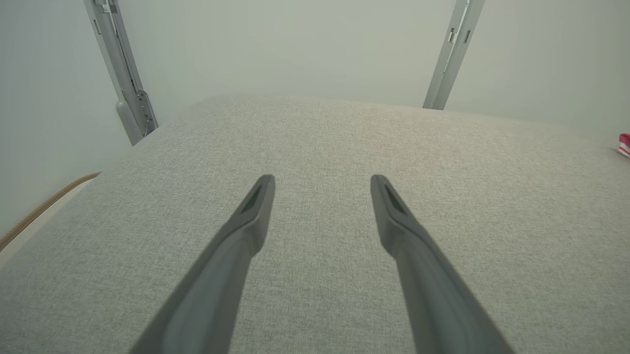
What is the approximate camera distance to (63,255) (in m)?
0.192

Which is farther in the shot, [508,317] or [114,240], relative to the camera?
[114,240]

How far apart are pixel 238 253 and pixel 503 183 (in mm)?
330

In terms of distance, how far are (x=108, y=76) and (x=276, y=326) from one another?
0.820 m

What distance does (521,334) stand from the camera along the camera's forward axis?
170 mm

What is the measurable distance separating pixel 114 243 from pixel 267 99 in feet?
1.182

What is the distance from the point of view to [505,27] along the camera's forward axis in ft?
2.147

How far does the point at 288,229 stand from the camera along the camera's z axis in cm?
22.1

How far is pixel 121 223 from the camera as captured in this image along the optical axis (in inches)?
8.59

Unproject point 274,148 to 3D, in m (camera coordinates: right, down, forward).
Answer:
(-0.054, -0.029, 0.320)

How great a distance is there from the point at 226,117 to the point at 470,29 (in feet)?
2.366

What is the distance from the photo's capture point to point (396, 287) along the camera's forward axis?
189 millimetres

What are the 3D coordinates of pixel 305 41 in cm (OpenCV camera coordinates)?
(-2.7, -38.3, 70.7)

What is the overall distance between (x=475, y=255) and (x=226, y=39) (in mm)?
803

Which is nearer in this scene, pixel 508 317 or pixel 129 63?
pixel 508 317

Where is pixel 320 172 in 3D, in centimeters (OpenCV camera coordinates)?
(0.7, 0.4, 28.3)

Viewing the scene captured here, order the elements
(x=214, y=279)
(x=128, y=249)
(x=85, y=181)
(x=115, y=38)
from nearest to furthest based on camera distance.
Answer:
1. (x=214, y=279)
2. (x=128, y=249)
3. (x=85, y=181)
4. (x=115, y=38)

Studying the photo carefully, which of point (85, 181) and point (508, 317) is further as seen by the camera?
point (85, 181)

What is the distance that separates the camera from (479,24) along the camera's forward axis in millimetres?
657

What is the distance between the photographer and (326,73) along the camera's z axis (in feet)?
2.489

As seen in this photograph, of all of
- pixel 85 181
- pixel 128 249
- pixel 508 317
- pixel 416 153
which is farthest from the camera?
pixel 85 181

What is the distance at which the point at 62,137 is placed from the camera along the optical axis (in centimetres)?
51.8

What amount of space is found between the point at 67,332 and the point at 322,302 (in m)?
0.181
